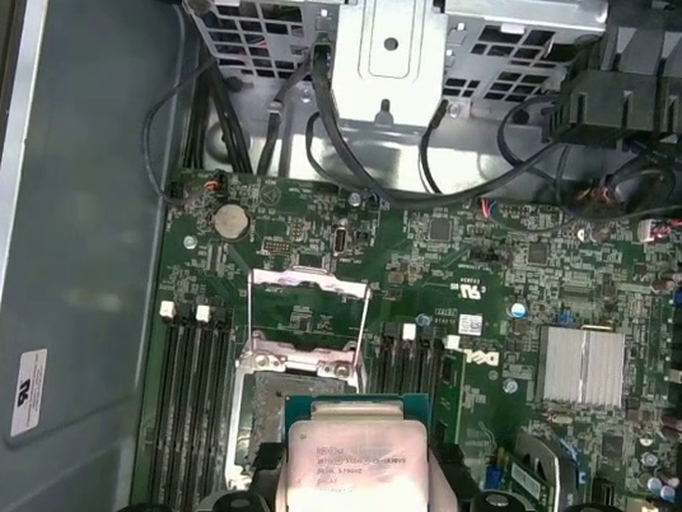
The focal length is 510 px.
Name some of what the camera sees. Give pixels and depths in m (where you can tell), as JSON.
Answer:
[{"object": "cpu", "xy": [356, 483], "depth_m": 0.152}, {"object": "green board", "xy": [523, 275], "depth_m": 0.297}, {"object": "cover", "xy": [308, 280]}]

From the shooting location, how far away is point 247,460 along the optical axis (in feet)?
0.93

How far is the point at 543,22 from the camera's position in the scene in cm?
22.9

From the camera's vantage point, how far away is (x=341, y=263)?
0.975ft

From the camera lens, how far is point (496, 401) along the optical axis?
0.951ft

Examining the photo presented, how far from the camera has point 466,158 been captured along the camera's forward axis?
0.32 m

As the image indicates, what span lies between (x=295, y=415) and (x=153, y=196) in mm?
179

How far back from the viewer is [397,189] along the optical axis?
1.031 ft

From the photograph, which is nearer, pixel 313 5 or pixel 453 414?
pixel 313 5

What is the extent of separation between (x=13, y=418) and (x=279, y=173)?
7.68 inches

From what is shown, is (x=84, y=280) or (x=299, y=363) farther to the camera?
(x=299, y=363)

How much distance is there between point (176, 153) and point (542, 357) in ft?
0.82

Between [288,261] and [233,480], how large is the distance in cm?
12.8

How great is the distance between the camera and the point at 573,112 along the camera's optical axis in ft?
0.75

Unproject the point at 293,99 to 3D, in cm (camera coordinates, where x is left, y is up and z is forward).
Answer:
(3.0, 9.8, 31.9)

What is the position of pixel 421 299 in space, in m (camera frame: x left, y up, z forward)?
(-0.047, -0.026, 0.295)

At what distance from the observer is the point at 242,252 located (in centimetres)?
29.7

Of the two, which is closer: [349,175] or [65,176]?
[65,176]
